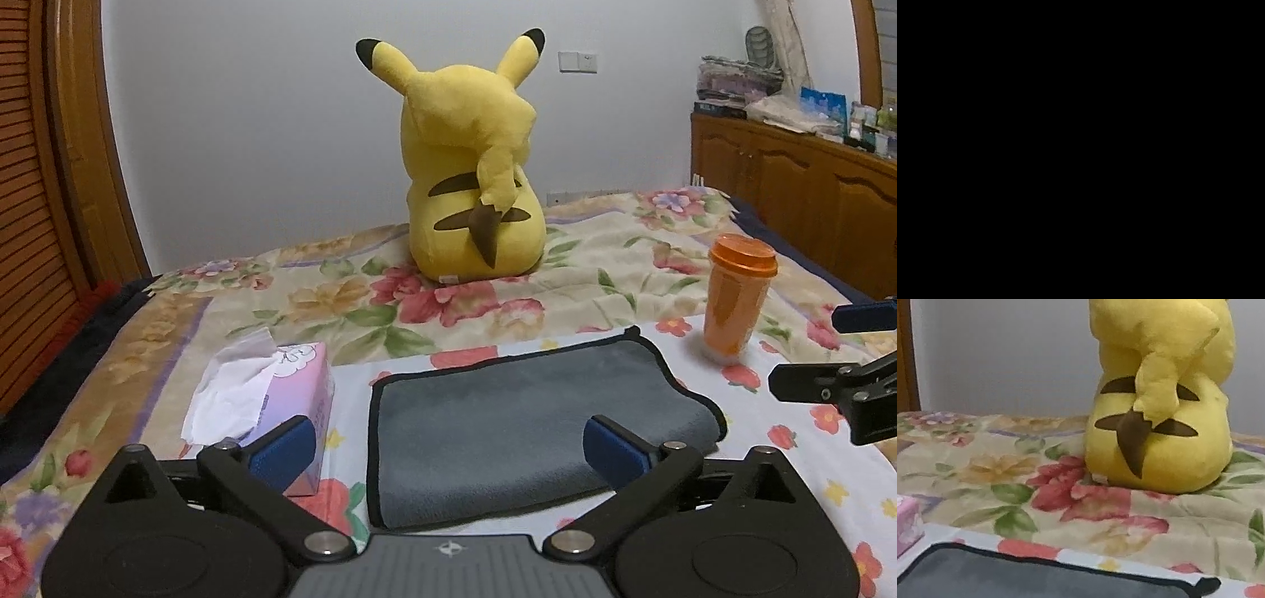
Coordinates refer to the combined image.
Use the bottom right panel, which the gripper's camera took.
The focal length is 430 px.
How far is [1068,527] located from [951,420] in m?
0.578

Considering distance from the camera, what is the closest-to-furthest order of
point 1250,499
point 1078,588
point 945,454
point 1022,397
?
point 1078,588
point 1250,499
point 945,454
point 1022,397

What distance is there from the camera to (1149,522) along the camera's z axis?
56.7 cm

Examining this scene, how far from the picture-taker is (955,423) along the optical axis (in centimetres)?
100.2

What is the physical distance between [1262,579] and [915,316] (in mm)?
1946

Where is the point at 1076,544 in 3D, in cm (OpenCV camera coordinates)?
(-0.6, 11.9, 52.0)

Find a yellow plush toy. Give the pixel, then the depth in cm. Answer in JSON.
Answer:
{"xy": [1161, 382], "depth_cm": 57.7}

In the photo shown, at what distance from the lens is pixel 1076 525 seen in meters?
0.566

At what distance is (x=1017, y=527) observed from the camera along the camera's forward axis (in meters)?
0.567

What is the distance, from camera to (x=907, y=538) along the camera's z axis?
0.482 metres

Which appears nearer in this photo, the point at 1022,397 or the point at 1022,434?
the point at 1022,434

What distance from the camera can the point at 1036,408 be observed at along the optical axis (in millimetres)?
1859

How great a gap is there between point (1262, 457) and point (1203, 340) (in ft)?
1.015

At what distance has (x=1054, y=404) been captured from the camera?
182.5 centimetres

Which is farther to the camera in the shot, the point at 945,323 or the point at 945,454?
the point at 945,323

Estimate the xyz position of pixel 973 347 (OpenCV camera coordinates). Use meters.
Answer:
(-0.486, -0.471, 1.864)

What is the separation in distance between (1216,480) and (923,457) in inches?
22.05

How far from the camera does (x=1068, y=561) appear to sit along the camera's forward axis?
1.459ft
